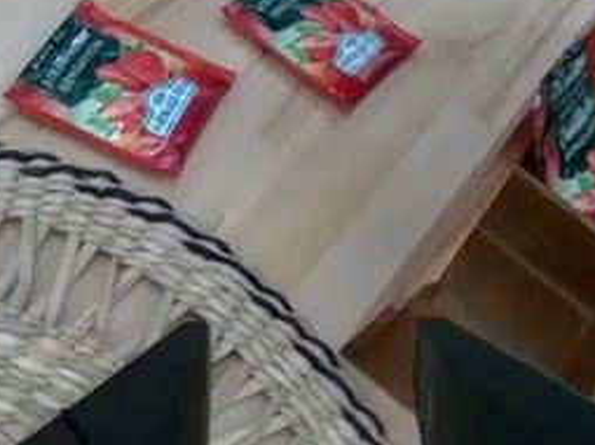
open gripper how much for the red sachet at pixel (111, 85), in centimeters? around 7.4cm
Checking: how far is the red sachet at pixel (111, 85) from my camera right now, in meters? around 0.309m
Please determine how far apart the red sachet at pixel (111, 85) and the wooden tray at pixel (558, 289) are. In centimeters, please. around 20.0cm
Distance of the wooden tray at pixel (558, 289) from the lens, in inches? around 12.1in
